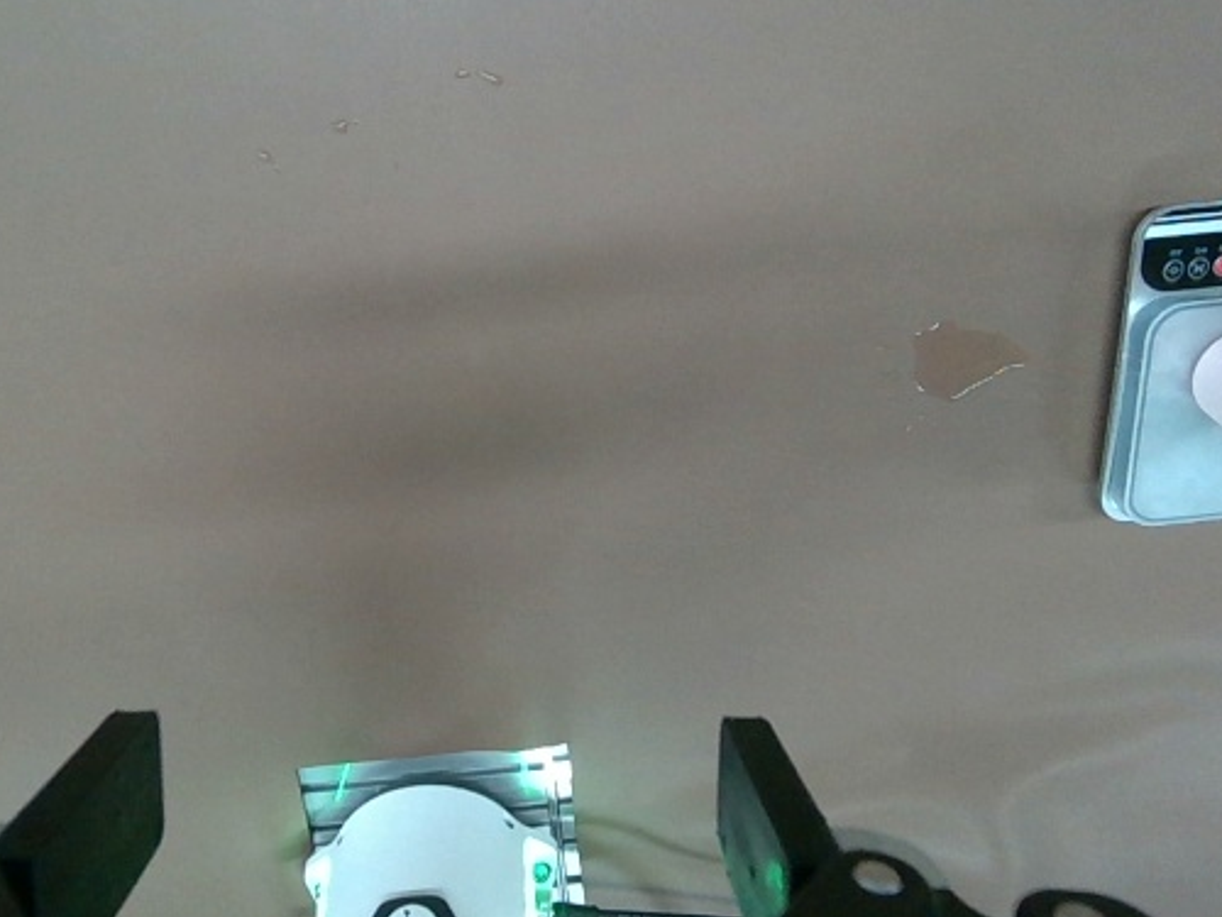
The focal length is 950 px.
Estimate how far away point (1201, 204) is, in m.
0.535
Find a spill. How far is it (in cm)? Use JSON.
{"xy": [954, 358], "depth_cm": 58.0}
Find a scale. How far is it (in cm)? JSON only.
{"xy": [1193, 404], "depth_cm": 56.1}
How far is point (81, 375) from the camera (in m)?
0.569
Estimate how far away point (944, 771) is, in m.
0.694
